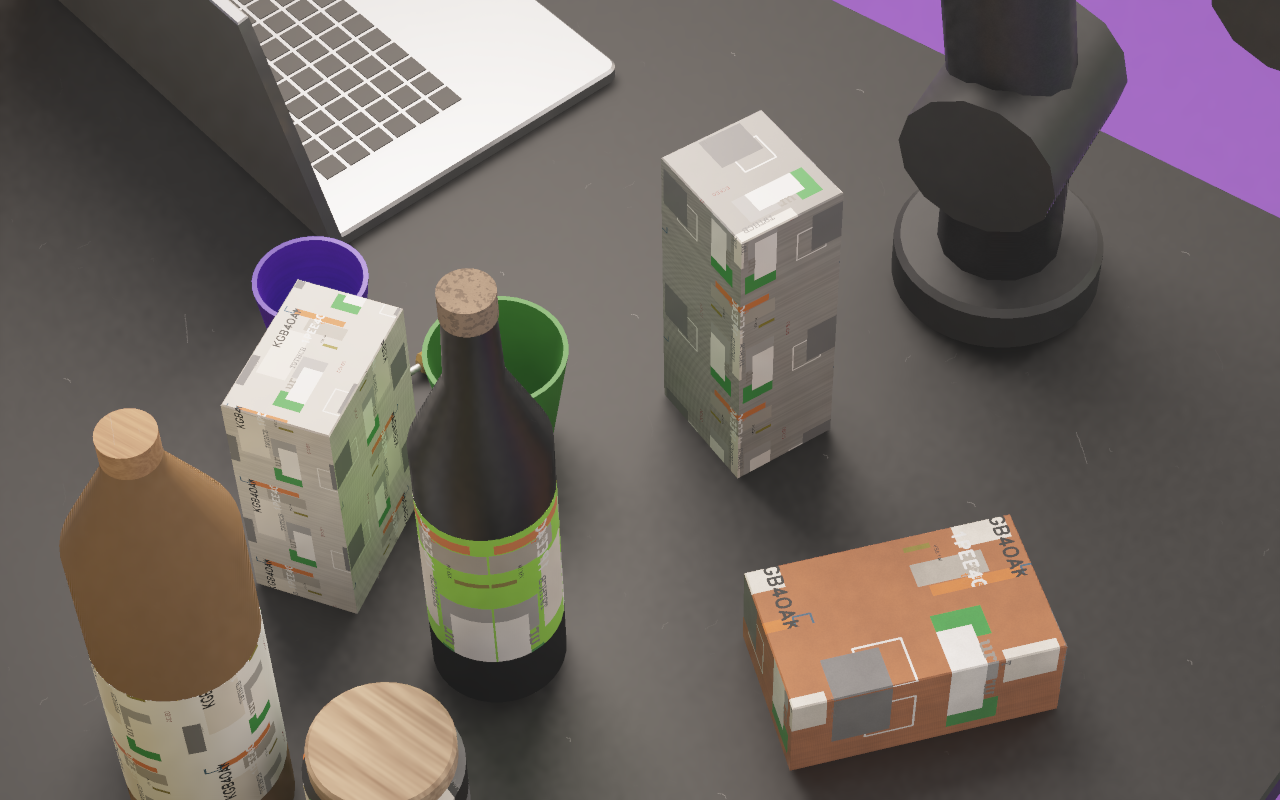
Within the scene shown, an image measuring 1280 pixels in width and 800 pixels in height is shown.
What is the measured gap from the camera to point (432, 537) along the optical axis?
147.3 centimetres

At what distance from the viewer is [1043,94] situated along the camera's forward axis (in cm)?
160.9

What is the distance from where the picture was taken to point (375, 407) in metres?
1.546

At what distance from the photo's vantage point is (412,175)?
1.819 meters

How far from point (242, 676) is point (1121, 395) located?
0.592 metres

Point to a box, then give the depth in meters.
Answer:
(750, 291), 1.548 meters

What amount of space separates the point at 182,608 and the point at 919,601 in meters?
0.420

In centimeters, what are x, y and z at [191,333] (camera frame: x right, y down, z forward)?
(-27.9, -4.1, 175.1)

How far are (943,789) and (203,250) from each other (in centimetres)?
60.0

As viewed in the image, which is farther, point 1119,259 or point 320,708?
point 1119,259

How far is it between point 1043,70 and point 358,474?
0.448m

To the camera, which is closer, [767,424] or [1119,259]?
[767,424]

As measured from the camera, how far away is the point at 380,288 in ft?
5.817

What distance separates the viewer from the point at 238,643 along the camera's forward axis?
1.388 m

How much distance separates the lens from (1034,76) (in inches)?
62.90

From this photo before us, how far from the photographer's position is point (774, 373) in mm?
1617

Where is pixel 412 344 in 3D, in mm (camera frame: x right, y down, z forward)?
(-141, -34, 1743)

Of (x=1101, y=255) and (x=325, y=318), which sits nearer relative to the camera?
(x=325, y=318)
